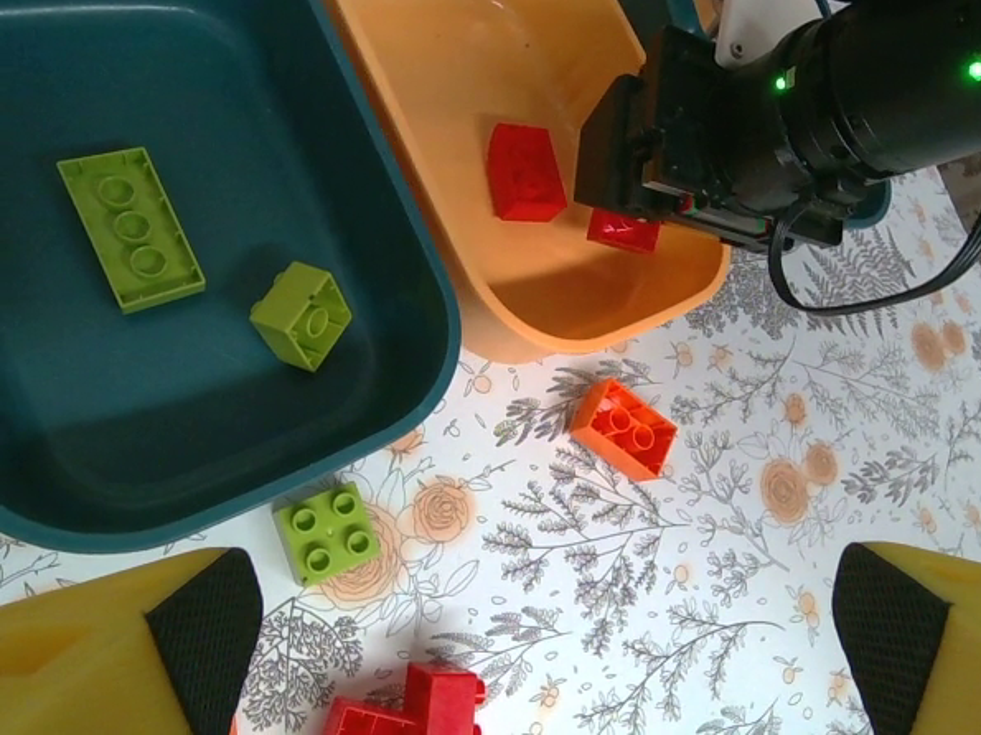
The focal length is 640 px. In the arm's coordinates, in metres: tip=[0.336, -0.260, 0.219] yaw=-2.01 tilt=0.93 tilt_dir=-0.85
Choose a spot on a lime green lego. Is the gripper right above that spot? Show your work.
Lime green lego: pixel (152, 269)
Spot straight below the gripper: (319, 585)
Error right in the image ≈ -0.077 m
Error up in the image ≈ 0.117 m
Image right, in the arm's axes = (cos(yaw), sin(yaw)) = (cos(-2.01), sin(-2.01)) = (-0.425, -0.905)
Image up, in the arm's axes = (-sin(yaw), cos(yaw)) = (0.905, -0.425)
Move = error right × image right + error up × image up = -0.077 × (-0.425, -0.905) + 0.117 × (0.905, -0.425) = (0.139, 0.020) m
New position = tip + move = (0.336, -0.260) + (0.139, 0.020) = (0.475, -0.240) m
Distance to move = √(0.139² + 0.020²) = 0.140 m
Lined up (within 0.02 m)? 0.140 ≥ 0.02, so no
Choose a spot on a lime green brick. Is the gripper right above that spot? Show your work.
Lime green brick: pixel (327, 533)
Spot straight below the gripper: (319, 585)
Error right in the image ≈ 0.001 m
Error up in the image ≈ 0.019 m
Image right, in the arm's axes = (cos(yaw), sin(yaw)) = (cos(-2.01), sin(-2.01)) = (-0.425, -0.905)
Image up, in the arm's axes = (-sin(yaw), cos(yaw)) = (0.905, -0.425)
Move = error right × image right + error up × image up = 0.001 × (-0.425, -0.905) + 0.019 × (0.905, -0.425) = (0.017, -0.009) m
New position = tip + move = (0.336, -0.260) + (0.017, -0.009) = (0.353, -0.269) m
Distance to move = √(0.017² + (-0.009)²) = 0.019 m
Lined up (within 0.02 m)? 0.019 < 0.02, so yes
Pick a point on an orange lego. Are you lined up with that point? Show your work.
Orange lego: pixel (617, 426)
Spot straight below the gripper: (319, 585)
Error right in the image ≈ 0.141 m
Error up in the image ≈ 0.078 m
Image right, in the arm's axes = (cos(yaw), sin(yaw)) = (cos(-2.01), sin(-2.01)) = (-0.425, -0.905)
Image up, in the arm's axes = (-sin(yaw), cos(yaw)) = (0.905, -0.425)
Move = error right × image right + error up × image up = 0.141 × (-0.425, -0.905) + 0.078 × (0.905, -0.425) = (0.011, -0.161) m
New position = tip + move = (0.336, -0.260) + (0.011, -0.161) = (0.347, -0.421) m
Distance to move = √(0.011² + (-0.161)²) = 0.161 m
Lined up (within 0.02 m)? 0.161 ≥ 0.02, so no
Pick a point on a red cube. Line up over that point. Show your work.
Red cube: pixel (525, 183)
Spot straight below the gripper: (319, 585)
Error right in the image ≈ 0.081 m
Error up in the image ≈ 0.197 m
Image right, in the arm's axes = (cos(yaw), sin(yaw)) = (cos(-2.01), sin(-2.01)) = (-0.425, -0.905)
Image up, in the arm's axes = (-sin(yaw), cos(yaw)) = (0.905, -0.425)
Move = error right × image right + error up × image up = 0.081 × (-0.425, -0.905) + 0.197 × (0.905, -0.425) = (0.144, -0.157) m
New position = tip + move = (0.336, -0.260) + (0.144, -0.157) = (0.480, -0.417) m
Distance to move = √(0.144² + (-0.157)²) = 0.213 m
Lined up before the move (within 0.02 m)? 0.213 ≥ 0.02, so no
